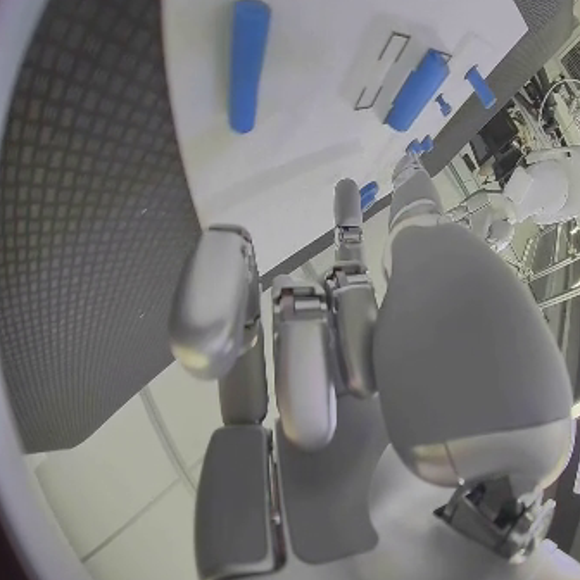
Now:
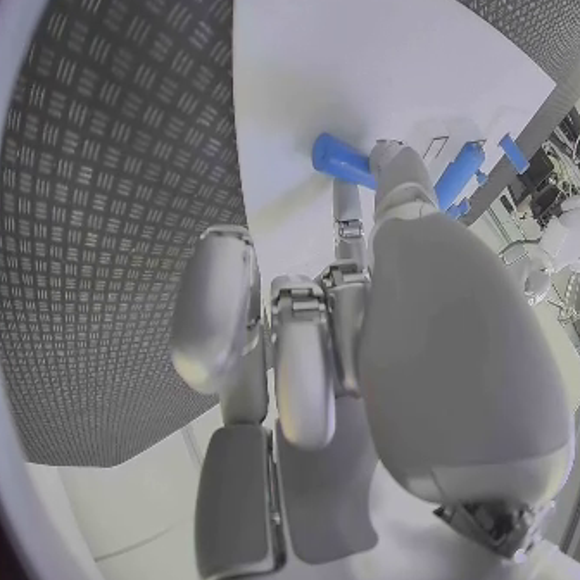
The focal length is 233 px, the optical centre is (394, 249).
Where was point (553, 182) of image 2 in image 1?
[516, 145]
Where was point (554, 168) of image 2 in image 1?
[519, 132]
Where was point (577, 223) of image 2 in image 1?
[541, 174]
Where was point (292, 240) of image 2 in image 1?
[230, 143]
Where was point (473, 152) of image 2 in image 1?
[437, 64]
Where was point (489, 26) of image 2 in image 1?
out of view
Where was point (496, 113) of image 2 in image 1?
[464, 37]
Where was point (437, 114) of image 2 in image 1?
[400, 13]
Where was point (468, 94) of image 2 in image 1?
[435, 0]
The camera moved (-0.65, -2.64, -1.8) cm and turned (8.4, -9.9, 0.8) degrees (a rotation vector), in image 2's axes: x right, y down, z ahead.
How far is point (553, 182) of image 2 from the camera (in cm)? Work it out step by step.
In image 1: (516, 145)
Lens distortion: too large to triangulate
Depth by eye ≈ 158.8 cm
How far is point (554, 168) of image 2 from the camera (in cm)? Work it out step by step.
In image 1: (519, 132)
Lens distortion: too large to triangulate
Depth by eye ≈ 157.2 cm
